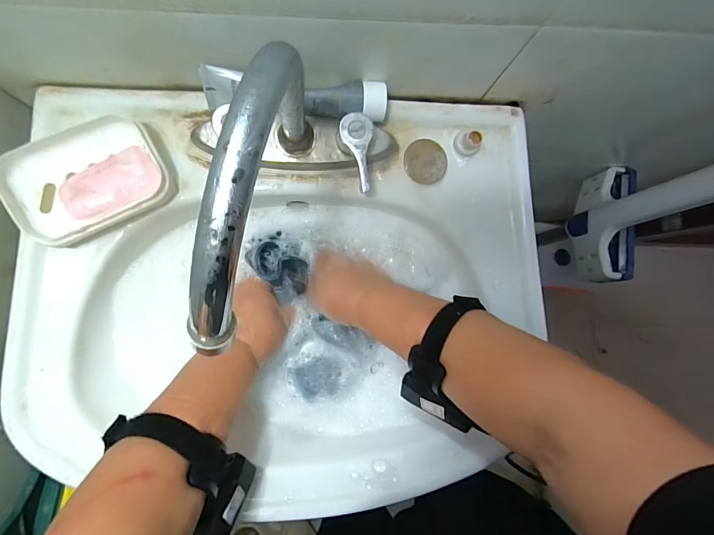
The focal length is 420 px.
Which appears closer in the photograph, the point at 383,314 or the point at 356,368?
the point at 383,314

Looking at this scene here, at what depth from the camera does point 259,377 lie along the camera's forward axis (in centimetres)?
43.2

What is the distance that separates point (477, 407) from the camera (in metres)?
0.297

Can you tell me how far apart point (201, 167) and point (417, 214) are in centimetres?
20.8

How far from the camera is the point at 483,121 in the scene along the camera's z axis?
40.5cm

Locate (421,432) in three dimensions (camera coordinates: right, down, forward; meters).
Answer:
(0.064, 0.163, 0.413)

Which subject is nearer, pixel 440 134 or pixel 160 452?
pixel 160 452

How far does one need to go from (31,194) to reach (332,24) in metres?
0.273

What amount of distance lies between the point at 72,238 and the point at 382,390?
0.314 m

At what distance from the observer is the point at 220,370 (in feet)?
1.075

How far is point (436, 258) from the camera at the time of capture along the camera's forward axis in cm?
43.3

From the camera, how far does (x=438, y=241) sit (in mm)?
421

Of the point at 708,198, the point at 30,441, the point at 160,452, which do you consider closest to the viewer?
the point at 160,452

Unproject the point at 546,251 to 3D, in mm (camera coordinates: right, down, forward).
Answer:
(438, -37, 965)

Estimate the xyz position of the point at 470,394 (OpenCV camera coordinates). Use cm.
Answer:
(8.1, 9.0, 29.7)

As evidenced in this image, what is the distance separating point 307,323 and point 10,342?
0.254m

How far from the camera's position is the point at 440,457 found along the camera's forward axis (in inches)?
16.06

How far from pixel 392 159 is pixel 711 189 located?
1.133ft

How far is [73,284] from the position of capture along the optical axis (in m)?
0.369

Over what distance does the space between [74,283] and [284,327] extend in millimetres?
189

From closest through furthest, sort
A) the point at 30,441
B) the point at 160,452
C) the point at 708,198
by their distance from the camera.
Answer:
the point at 160,452 → the point at 30,441 → the point at 708,198

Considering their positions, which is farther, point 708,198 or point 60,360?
point 708,198

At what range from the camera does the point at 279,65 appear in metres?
0.171
